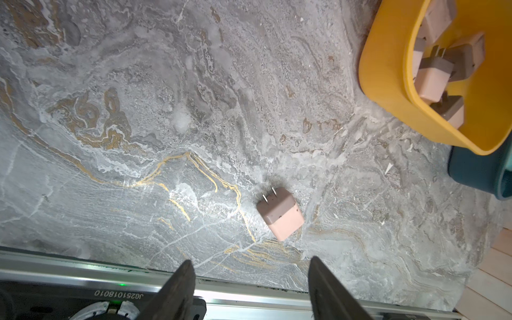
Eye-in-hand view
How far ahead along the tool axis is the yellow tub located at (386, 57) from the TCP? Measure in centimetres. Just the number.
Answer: 13.6
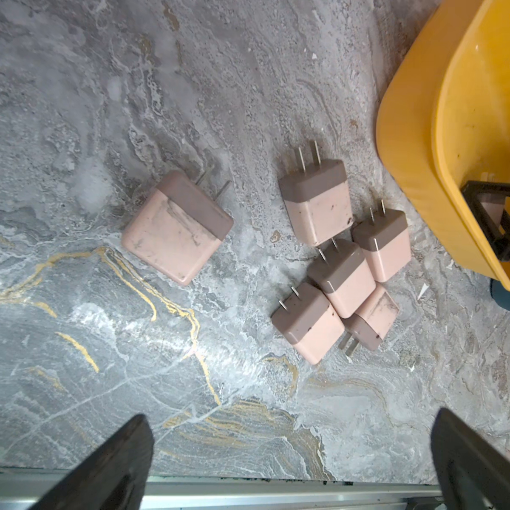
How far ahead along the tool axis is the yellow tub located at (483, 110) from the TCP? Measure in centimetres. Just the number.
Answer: 24.5
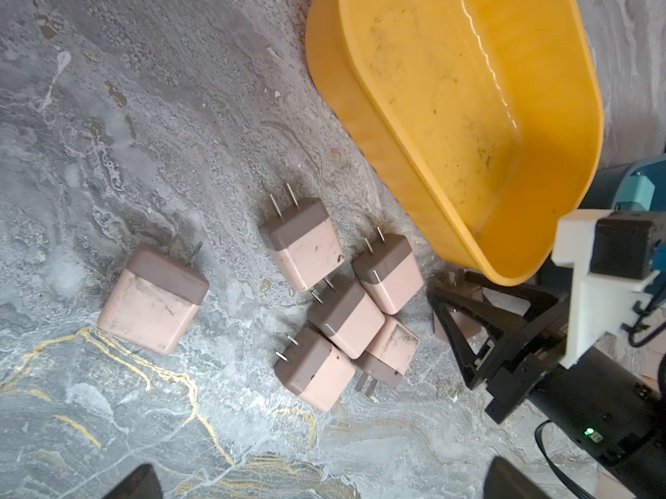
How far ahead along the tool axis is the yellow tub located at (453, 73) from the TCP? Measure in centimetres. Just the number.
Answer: 23.9
